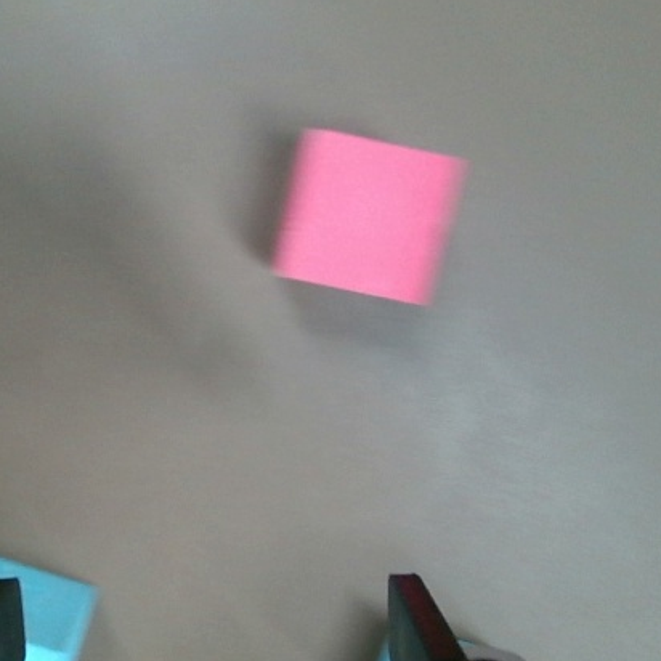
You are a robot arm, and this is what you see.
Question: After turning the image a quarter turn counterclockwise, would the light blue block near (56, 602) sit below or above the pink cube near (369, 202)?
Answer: below

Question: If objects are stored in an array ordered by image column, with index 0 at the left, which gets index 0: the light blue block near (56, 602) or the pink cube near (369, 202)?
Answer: the light blue block

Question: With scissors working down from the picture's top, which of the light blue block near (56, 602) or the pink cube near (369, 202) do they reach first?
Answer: the pink cube

